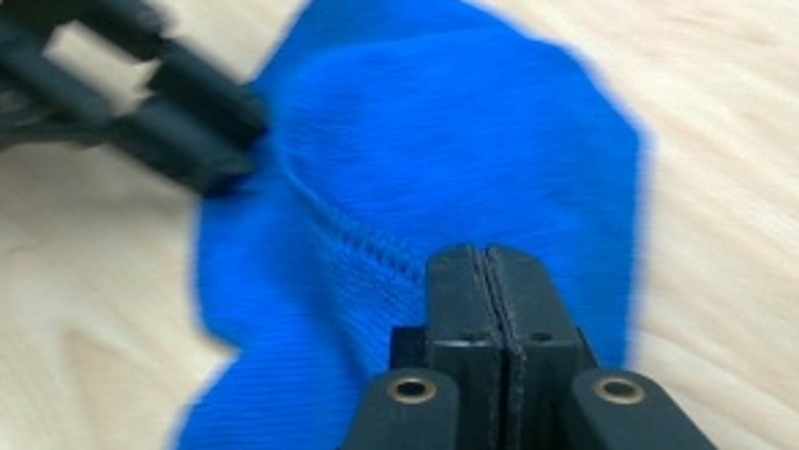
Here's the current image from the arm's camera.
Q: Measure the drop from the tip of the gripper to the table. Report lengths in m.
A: 0.059
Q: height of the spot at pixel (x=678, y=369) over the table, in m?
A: 0.000
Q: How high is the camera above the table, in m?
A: 0.154
